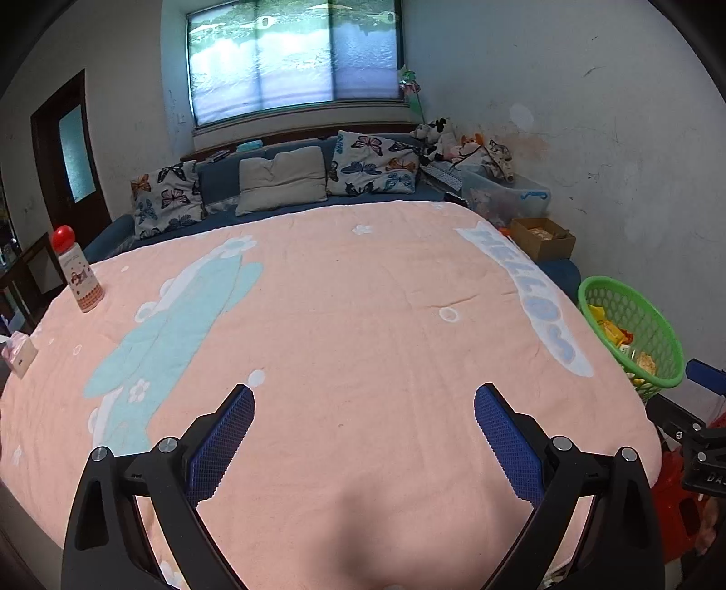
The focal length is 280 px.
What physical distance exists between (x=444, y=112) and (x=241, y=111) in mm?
1816

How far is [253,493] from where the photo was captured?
0.178 meters

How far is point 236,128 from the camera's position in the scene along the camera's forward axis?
6.434 feet

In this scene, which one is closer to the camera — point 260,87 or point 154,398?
point 154,398

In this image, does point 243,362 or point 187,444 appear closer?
point 187,444

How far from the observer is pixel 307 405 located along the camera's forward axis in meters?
0.246

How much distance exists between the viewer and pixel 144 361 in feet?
0.951

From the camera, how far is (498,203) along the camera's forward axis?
43.12 inches

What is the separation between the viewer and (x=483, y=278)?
1.277 ft

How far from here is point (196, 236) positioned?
0.581 m

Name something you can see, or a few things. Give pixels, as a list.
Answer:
- window (295,57)

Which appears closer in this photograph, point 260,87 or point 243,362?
point 243,362

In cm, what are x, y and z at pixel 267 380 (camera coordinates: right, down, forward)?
(-9.7, 7.3, 27.0)

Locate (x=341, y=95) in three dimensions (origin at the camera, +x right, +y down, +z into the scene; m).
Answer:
(-0.190, -2.020, 2.078)

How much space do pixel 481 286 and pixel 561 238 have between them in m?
0.941

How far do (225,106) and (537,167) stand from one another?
258.9 cm

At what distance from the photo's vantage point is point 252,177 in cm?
161.0

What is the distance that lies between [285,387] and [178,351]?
0.171 meters
